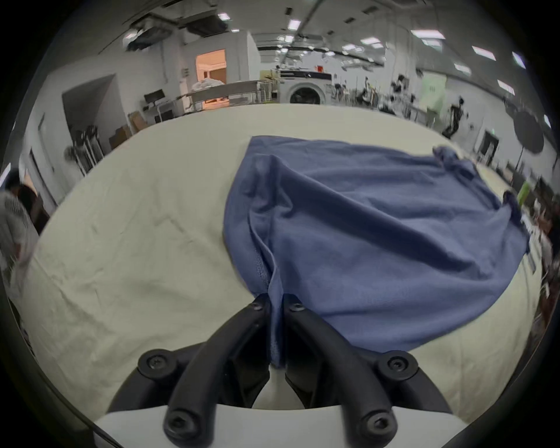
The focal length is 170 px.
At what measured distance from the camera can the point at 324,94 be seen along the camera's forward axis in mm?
1452

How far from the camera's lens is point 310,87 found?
139.4cm

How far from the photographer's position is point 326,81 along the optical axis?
4.350 ft

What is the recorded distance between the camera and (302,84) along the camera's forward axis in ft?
4.465

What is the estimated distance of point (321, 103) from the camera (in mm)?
1550

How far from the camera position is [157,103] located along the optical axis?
128.47 inches

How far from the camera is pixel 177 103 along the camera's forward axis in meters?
4.063

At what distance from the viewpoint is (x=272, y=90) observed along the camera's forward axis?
5.247m
